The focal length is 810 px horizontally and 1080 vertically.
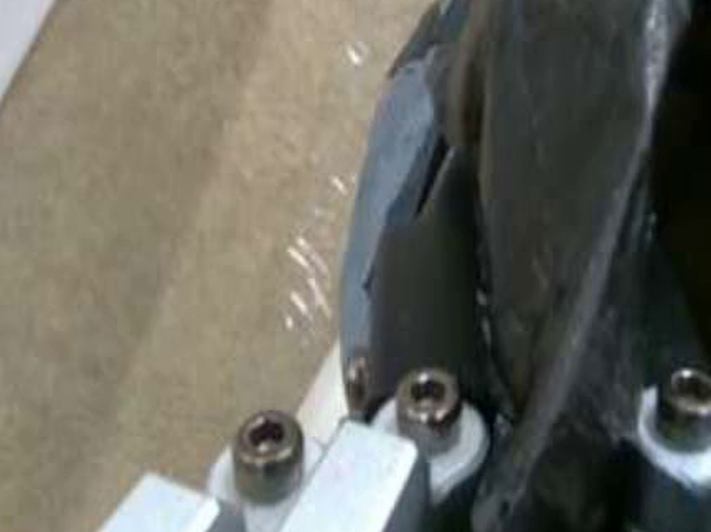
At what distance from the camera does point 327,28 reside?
2.085 ft

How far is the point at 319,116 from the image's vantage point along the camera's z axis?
607 millimetres

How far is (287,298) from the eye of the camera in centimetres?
55.4

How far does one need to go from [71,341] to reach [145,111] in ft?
0.446

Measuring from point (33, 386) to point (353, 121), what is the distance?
25.5cm

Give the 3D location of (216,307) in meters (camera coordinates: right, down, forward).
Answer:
(-0.090, 0.020, 0.546)

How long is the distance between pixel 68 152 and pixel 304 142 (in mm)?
160

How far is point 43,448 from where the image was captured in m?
0.502

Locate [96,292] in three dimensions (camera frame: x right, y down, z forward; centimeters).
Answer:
(-16.5, 1.2, 53.8)

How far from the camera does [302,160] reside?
1.942ft

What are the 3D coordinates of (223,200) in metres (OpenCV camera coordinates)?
(-0.090, -0.035, 0.572)

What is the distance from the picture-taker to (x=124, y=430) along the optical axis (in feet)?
1.678

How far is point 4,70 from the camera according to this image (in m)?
0.554

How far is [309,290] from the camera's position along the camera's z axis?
558mm

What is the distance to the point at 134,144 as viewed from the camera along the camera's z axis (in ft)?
1.895

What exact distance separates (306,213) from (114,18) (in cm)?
18.2
